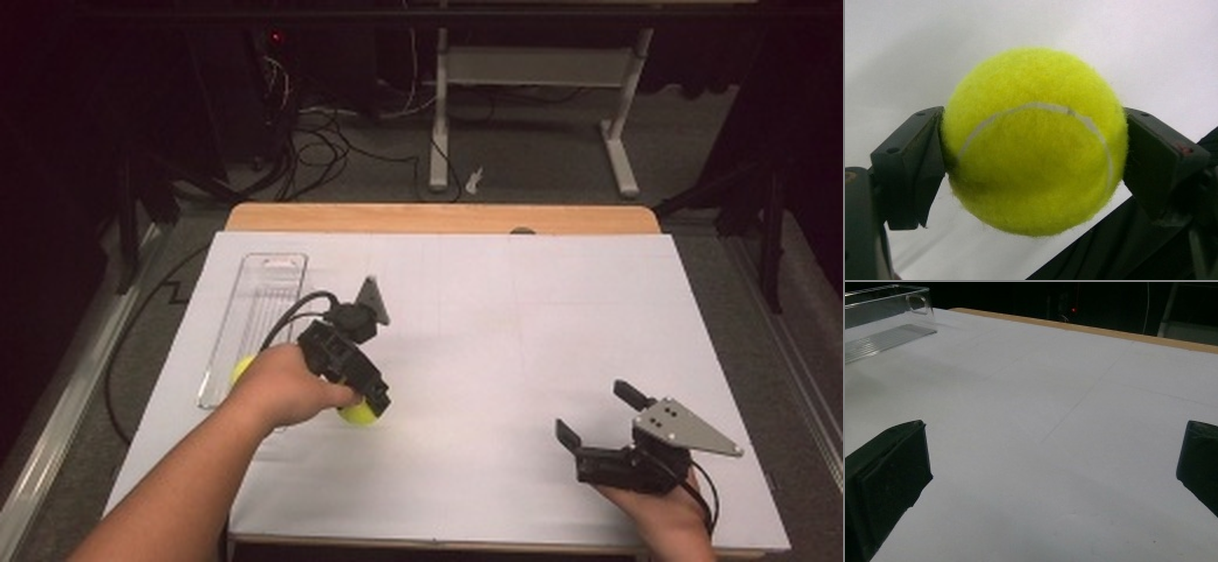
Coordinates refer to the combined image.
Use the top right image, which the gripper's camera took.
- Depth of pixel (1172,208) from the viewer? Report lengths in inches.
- 3.2 in
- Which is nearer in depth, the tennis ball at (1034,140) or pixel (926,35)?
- The tennis ball at (1034,140)
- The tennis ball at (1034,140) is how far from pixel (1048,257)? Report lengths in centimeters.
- 17.7 cm
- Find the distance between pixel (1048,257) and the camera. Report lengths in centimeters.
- 22.2 cm
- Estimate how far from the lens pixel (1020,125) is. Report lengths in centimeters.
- 7.7 cm
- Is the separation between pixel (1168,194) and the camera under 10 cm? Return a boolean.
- True
